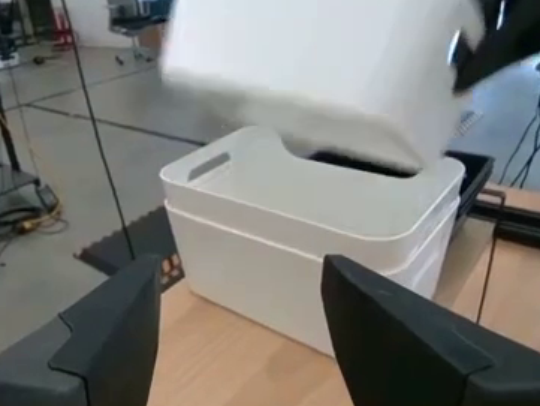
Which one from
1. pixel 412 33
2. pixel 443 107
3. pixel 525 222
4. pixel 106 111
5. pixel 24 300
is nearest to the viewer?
pixel 412 33

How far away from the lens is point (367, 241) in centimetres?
27.9

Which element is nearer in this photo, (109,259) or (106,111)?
(109,259)

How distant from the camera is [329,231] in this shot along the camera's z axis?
0.288m

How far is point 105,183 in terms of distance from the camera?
3020mm

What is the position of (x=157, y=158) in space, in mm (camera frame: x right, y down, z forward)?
(-801, -319, 3362)

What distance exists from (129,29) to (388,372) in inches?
257.33

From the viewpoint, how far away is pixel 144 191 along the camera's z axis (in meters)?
2.898

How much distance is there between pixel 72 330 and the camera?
0.066 m

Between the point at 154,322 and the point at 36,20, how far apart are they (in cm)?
623.6

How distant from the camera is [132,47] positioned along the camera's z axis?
6111 millimetres

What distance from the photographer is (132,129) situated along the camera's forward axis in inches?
154.49

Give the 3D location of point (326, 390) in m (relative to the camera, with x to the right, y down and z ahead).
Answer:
(0.035, 0.118, 0.315)

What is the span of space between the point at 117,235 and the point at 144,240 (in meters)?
0.212

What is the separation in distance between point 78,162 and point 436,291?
333.8 centimetres

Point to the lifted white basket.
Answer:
[319,33]

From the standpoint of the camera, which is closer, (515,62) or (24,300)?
(515,62)

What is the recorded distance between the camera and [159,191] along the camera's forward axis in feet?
9.498
